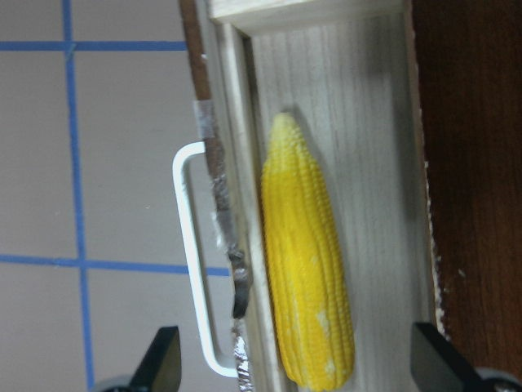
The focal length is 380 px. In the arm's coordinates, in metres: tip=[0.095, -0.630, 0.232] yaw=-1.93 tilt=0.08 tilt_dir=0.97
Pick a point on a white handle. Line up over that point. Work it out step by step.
White handle: pixel (204, 316)
Spot straight below the gripper: (293, 278)
Error right in the picture ≈ -0.064 m
Error up in the picture ≈ -0.036 m
Picture right, in the arm's axes = (cos(yaw), sin(yaw)) = (cos(-1.93), sin(-1.93)) = (-0.352, -0.936)
Picture up, in the arm's axes = (-sin(yaw), cos(yaw)) = (0.936, -0.352)
Move = error right · picture right + error up · picture up = -0.064 · (-0.352, -0.936) + (-0.036) · (0.936, -0.352) = (-0.011, 0.073) m
Goal = tip + move = (0.095, -0.630) + (-0.011, 0.073) = (0.084, -0.557) m
Distance to move = √((-0.011)² + 0.073²) = 0.074 m
Lined up already (within 0.02 m)? 0.074 ≥ 0.02, so no
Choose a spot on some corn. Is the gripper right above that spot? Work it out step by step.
Corn: pixel (311, 304)
Spot straight below the gripper: (293, 278)
Error right in the picture ≈ 0.010 m
Error up in the picture ≈ -0.016 m
Picture right, in the arm's axes = (cos(yaw), sin(yaw)) = (cos(-1.93), sin(-1.93)) = (-0.352, -0.936)
Picture up, in the arm's axes = (-sin(yaw), cos(yaw)) = (0.936, -0.352)
Move = error right · picture right + error up · picture up = 0.010 · (-0.352, -0.936) + (-0.016) · (0.936, -0.352) = (-0.018, -0.004) m
Goal = tip + move = (0.095, -0.630) + (-0.018, -0.004) = (0.077, -0.634) m
Distance to move = √((-0.018)² + (-0.004)²) = 0.018 m
Lined up (within 0.02 m)? 0.018 < 0.02, so yes
